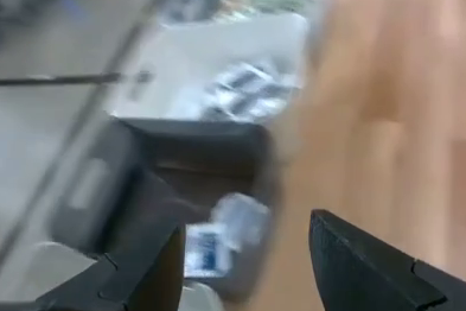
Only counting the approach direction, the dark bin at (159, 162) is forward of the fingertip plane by 326 millimetres.
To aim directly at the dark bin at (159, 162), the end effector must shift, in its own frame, down.
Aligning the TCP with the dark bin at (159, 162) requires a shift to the left.
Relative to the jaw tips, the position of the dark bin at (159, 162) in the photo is higher.
